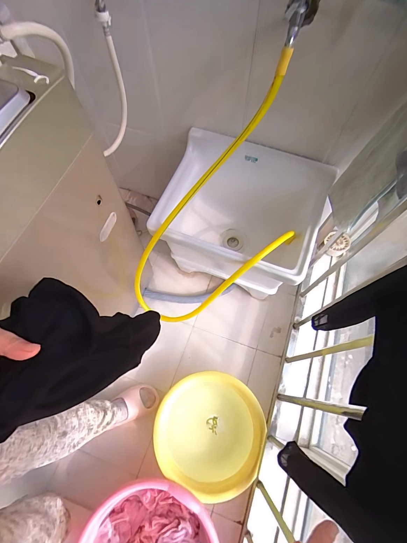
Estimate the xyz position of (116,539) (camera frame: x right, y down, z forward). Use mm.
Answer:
(-280, 861, 853)

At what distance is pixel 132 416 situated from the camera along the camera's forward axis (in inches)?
40.24

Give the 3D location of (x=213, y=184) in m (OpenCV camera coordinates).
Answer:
(0.040, -0.350, 1.065)

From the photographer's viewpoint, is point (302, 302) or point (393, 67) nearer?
point (393, 67)

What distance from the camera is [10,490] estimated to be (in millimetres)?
922

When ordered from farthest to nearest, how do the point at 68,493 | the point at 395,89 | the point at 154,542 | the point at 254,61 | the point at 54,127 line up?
the point at 68,493, the point at 154,542, the point at 254,61, the point at 395,89, the point at 54,127

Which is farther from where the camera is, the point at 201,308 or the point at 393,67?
the point at 201,308

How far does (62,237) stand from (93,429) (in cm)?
68.3

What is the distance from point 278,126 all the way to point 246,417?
104.2 centimetres

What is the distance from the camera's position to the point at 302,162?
2.996 feet

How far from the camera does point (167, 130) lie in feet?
3.315

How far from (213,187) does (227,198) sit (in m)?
0.077

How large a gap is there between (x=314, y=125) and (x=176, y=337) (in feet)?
3.045

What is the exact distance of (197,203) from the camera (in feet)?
3.675

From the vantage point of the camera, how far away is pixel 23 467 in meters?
0.611

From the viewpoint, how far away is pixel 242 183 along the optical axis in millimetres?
1042

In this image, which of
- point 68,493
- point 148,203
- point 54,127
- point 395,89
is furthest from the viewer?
point 148,203

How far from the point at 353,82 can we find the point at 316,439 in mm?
1076

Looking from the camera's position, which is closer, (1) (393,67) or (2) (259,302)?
(1) (393,67)

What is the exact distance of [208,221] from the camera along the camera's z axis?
1.166m

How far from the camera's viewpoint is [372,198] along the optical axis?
0.628m

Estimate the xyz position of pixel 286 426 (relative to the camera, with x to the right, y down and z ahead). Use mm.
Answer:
(301, 563, 964)

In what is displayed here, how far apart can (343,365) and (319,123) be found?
0.959 m
